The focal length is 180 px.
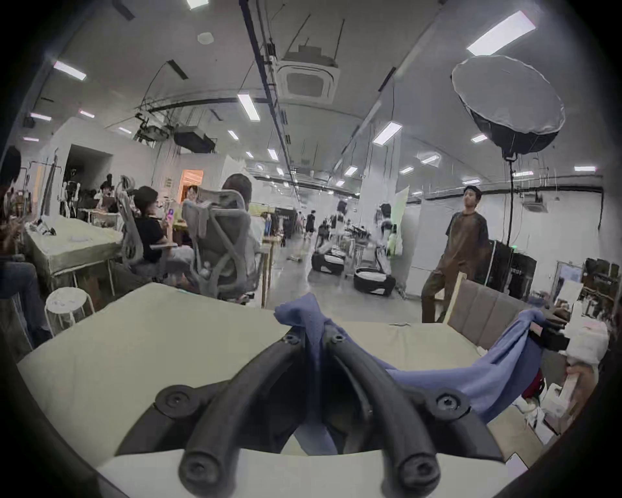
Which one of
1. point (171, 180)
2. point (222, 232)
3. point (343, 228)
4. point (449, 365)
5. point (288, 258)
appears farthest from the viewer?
point (171, 180)

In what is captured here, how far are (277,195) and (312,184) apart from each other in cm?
151.7

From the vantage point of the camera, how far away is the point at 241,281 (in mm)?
1215

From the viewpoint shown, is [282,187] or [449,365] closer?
[449,365]

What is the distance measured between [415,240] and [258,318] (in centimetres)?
301.6

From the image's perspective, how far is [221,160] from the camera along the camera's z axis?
5648 millimetres

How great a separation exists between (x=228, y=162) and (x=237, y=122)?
5.432 ft

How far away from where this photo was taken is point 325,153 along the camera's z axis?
728.9 centimetres

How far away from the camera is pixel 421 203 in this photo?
2.773m

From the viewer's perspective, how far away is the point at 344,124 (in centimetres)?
547.0

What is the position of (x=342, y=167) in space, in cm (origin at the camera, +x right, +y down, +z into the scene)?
(128.7, -342.6, 715.3)

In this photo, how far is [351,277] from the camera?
12.416 feet

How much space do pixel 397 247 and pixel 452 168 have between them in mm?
5776

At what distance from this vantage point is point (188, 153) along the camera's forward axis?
5.526 meters

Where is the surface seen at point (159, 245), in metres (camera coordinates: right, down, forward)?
(-1.155, -0.030, 1.091)

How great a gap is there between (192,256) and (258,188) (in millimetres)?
6745

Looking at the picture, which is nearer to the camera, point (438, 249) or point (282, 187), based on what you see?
point (438, 249)

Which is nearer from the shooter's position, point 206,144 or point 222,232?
point 222,232

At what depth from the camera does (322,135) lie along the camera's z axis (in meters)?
6.342

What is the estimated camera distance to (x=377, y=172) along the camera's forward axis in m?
5.570

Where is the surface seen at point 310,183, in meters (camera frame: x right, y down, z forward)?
(-0.039, -2.808, 7.508)

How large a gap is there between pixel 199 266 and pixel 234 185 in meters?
0.577

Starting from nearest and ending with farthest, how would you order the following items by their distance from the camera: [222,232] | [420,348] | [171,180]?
[420,348]
[222,232]
[171,180]
